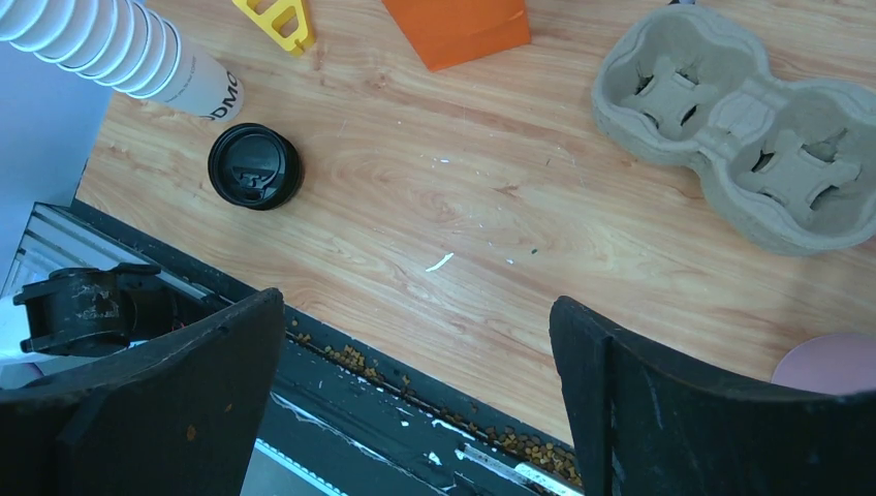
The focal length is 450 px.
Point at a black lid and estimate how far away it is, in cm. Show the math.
Pixel: (256, 171)
Opposite edges: (212, 147), (297, 189)
Size in pixels = √((297 − 212)² + (189 − 147)²) = 95 px
Real size ≈ 10.3 cm
Depth = focal length × real size ÷ size in pixels = 450 × 10.3 ÷ 95 = 48.8 cm
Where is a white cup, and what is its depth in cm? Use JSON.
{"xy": [47, 30], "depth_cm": 35.1}
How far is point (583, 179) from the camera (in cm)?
42.1
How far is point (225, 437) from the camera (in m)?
0.11
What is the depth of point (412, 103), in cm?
48.4
